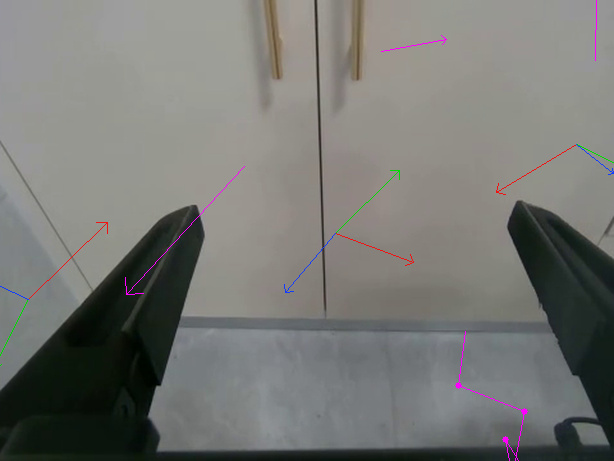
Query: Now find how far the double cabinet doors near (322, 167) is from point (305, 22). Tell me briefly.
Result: Looks like 16.9 centimeters.
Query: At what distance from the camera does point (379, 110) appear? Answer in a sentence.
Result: I'd estimate 46.3 centimeters.
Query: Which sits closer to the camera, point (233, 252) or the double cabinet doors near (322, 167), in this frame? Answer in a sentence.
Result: The double cabinet doors near (322, 167) are closer to the camera.
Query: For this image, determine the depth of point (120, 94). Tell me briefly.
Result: 47.2 centimeters from the camera.
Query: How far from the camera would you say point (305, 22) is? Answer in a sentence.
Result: It's 40.5 centimeters away.
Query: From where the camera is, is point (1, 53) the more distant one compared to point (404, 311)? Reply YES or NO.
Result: NO.
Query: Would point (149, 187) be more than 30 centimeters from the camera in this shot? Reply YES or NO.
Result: YES.
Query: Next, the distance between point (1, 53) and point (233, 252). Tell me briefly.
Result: About 35.5 centimeters.
